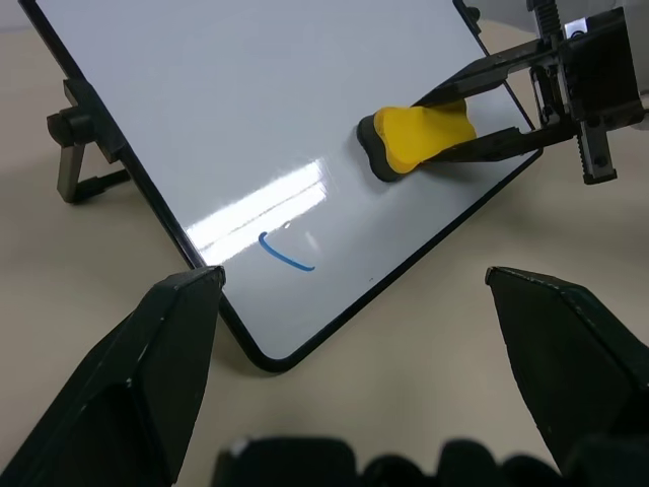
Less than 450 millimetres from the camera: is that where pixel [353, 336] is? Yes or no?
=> yes
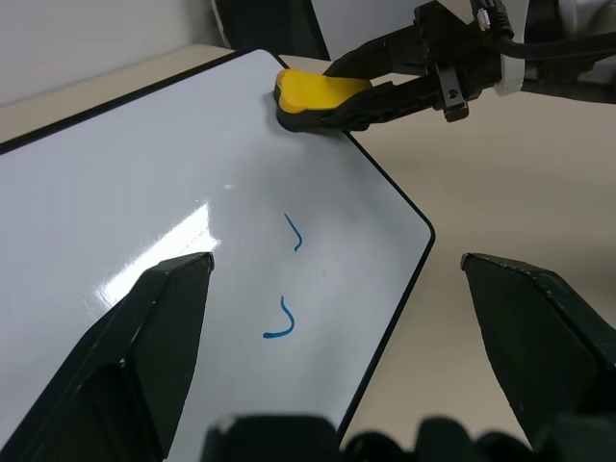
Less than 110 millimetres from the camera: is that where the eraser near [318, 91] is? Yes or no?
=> no
